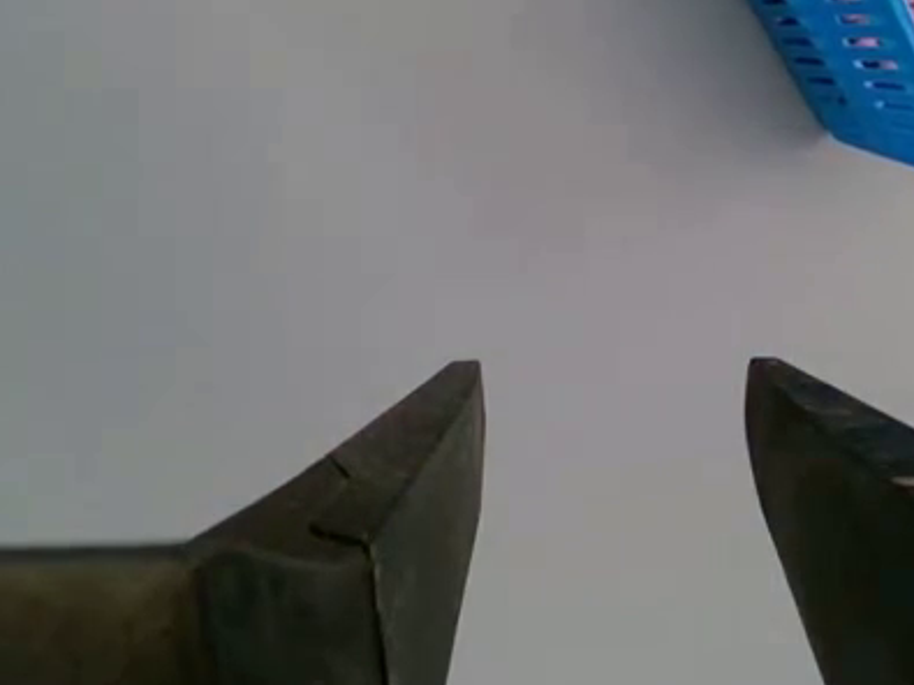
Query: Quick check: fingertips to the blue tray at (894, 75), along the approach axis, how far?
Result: 3.6 inches.
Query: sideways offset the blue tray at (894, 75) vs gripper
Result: Right by 2.9 inches.
